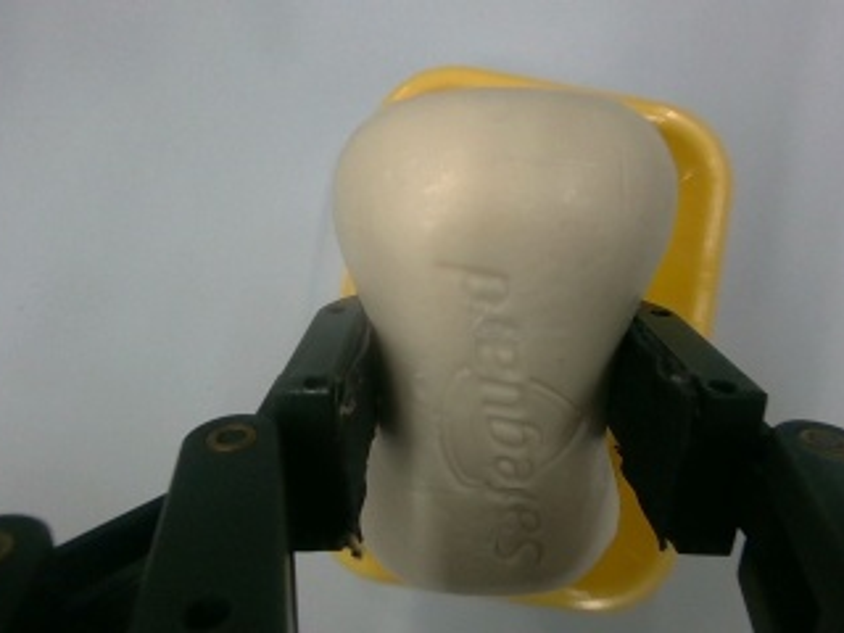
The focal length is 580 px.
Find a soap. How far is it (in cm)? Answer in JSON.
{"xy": [507, 183], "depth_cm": 6.3}
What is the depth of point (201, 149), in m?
0.176
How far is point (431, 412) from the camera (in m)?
0.077
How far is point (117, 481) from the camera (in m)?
0.173
